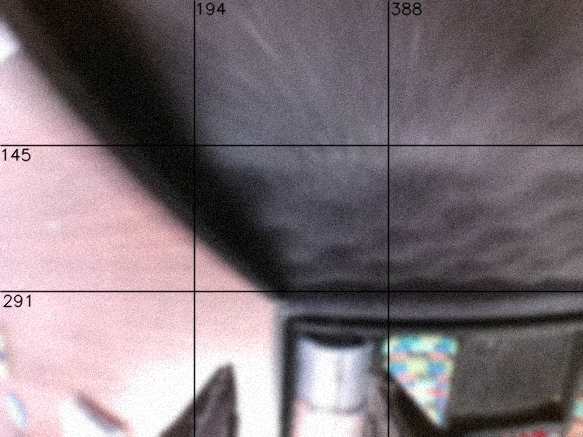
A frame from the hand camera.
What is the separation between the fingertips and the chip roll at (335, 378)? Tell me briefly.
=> Estimated at 4.5 centimeters.
